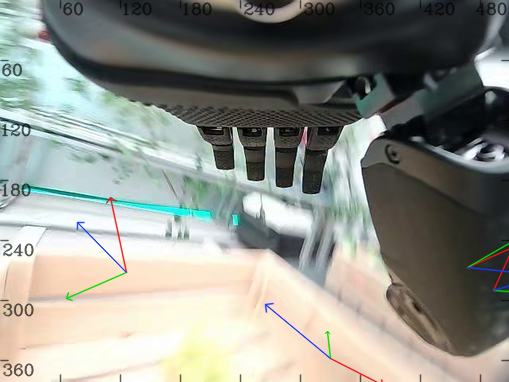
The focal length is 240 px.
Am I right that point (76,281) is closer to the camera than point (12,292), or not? No
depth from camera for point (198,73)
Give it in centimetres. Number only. 5.2
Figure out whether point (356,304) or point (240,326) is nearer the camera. point (240,326)
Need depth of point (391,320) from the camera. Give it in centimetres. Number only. 55.1
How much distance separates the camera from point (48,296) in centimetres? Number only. 30.3
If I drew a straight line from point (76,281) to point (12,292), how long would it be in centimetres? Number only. 6.5
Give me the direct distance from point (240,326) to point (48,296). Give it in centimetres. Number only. 27.6
